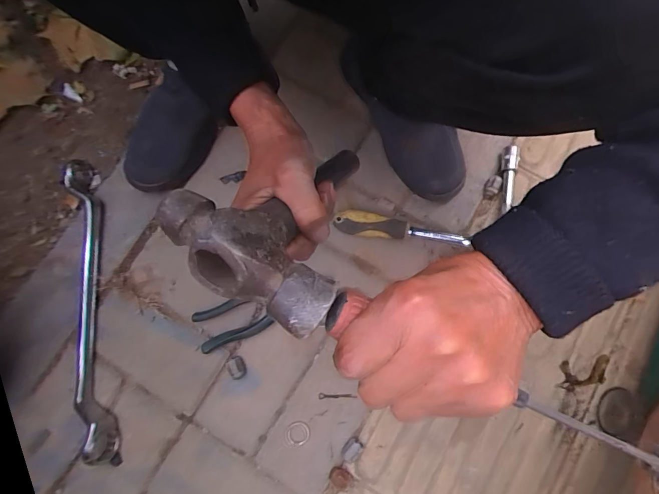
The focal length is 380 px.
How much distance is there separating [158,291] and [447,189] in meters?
0.432

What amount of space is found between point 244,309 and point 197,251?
34.9 cm

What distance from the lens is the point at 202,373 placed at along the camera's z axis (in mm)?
515

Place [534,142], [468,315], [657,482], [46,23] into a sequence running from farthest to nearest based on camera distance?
[46,23] → [534,142] → [657,482] → [468,315]

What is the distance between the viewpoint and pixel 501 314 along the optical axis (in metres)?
0.201

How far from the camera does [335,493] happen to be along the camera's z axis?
493mm

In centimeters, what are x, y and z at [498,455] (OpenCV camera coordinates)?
(22.5, 27.9, 50.4)

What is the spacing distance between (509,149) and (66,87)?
0.717 meters

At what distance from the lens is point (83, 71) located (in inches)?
24.83

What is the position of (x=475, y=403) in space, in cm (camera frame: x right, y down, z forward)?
(7.1, 7.6, 18.4)

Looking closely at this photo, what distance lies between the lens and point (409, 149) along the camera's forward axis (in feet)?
1.760

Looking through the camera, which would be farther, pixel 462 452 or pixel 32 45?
pixel 32 45

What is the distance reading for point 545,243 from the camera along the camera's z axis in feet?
0.663

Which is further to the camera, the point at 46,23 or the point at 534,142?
the point at 46,23

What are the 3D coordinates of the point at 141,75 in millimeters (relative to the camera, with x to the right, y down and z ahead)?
(-314, -288, 633)

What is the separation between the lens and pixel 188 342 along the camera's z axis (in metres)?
0.527

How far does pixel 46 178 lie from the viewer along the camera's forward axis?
0.589 metres

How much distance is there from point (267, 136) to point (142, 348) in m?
0.384

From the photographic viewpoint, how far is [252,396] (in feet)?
1.693

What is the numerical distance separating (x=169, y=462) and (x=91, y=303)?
0.796 ft

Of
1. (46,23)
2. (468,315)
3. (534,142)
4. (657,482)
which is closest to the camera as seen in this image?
(468,315)

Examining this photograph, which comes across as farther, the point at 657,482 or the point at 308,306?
the point at 657,482
